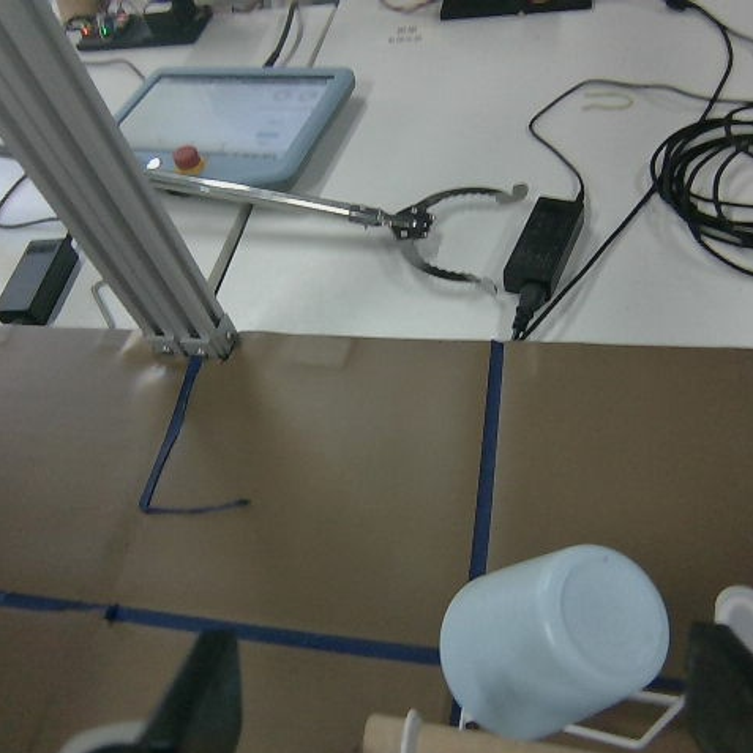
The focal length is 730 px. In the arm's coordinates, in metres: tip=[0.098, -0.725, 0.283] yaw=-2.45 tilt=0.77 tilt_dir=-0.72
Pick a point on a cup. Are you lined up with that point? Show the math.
Cup: at (556, 635)
Spot straight below the gripper: (496, 744)
Offset right in the picture: about 0.024 m
Offset up in the picture: about 0.038 m
Picture right, in the arm's axes = (cos(yaw), sin(yaw)) = (cos(-2.45), sin(-2.45)) = (-0.770, -0.638)
Picture up, in the arm's axes = (-sin(yaw), cos(yaw)) = (0.638, -0.770)
Move = offset right * picture right + offset up * picture up = 0.024 * (-0.770, -0.638) + 0.038 * (0.638, -0.770) = (0.006, -0.045) m
Target = tip + move = (0.098, -0.725) + (0.006, -0.045) = (0.104, -0.770) m
Length of the move = sqrt(0.006^2 + (-0.045)^2) = 0.045 m
Lined up (within 0.02 m)? 0.045 >= 0.02, so no
